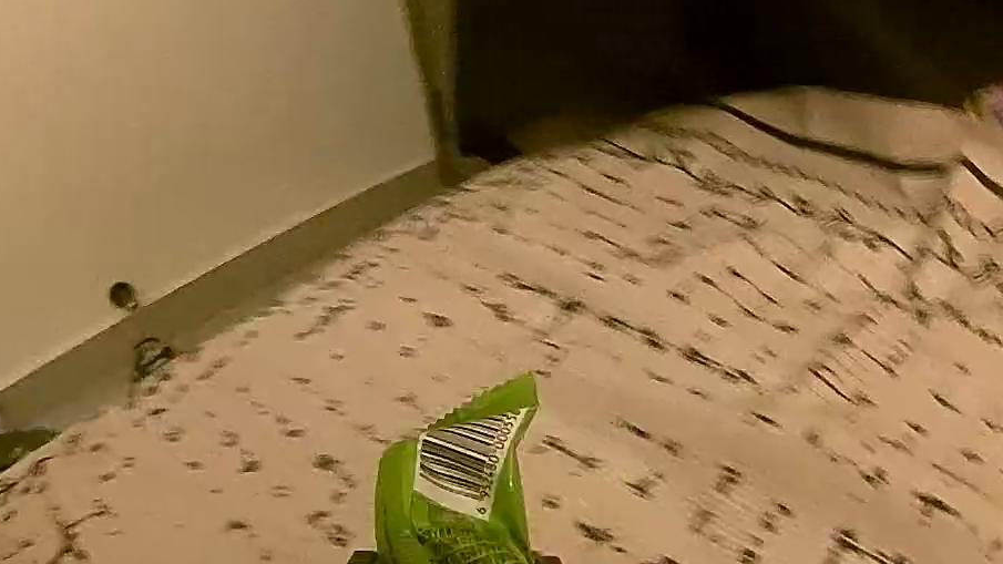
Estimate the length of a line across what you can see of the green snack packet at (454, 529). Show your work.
Actual size ≈ 2.3 cm
Edges: (374, 528), (528, 530)
Size in the image = √((528 − 374)² + (530 − 528)²) = 154 px
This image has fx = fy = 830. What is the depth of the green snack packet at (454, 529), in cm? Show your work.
Distance from the camera = focal length × actual size / size in the image = 830 × 2.3 / 154 = 12.4 cm
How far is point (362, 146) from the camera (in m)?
1.405
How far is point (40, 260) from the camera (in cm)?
112.9
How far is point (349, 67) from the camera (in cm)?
132.8
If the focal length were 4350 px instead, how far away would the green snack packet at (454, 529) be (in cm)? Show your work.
Distance from the camera = focal length × actual size / size in the image = 4350 × 2.3 / 154 = 65.0 cm
